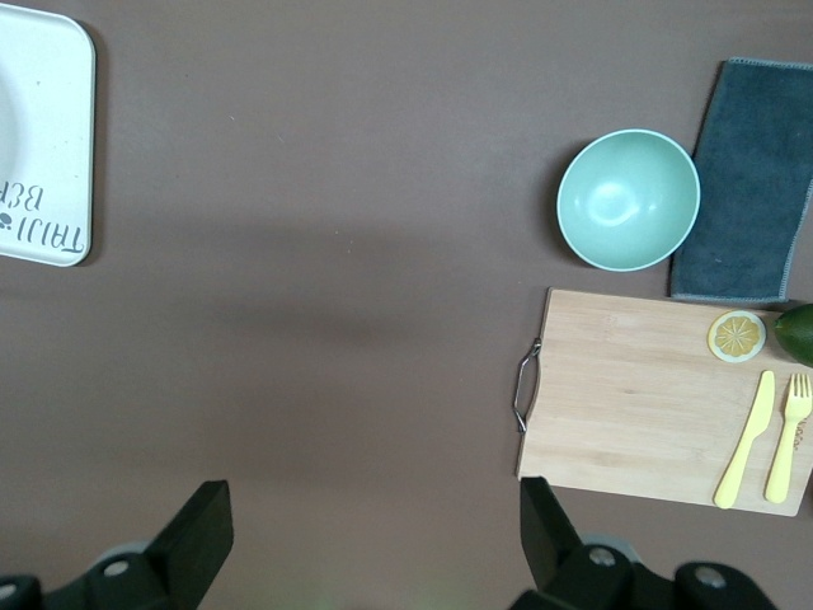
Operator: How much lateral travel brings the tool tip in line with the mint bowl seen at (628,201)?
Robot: Just about 9.5 in to the right.
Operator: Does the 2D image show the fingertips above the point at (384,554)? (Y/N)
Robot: Y.
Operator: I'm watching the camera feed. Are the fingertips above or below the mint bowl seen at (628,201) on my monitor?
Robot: The fingertips appear below the mint bowl seen at (628,201) in the image.
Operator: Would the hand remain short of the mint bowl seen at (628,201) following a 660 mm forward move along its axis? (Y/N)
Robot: N
